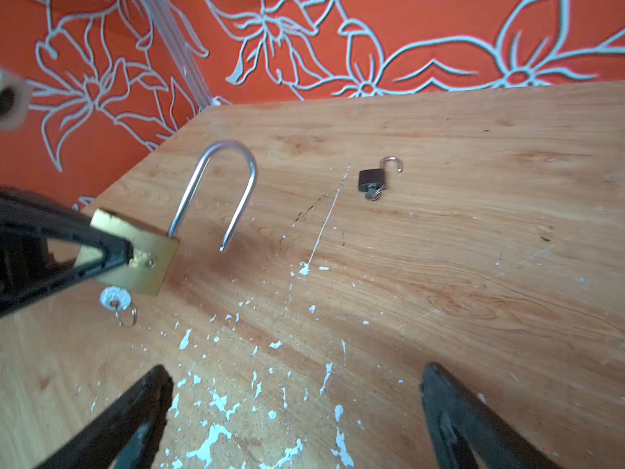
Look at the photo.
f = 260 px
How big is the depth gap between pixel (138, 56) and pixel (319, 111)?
10.1 cm
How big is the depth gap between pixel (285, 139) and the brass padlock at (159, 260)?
29.2 cm
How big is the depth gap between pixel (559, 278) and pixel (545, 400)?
4.1 cm
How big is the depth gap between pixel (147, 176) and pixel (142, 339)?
27.0 cm
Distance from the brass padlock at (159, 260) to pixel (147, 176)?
46.0 cm
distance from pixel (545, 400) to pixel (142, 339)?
34.6 cm
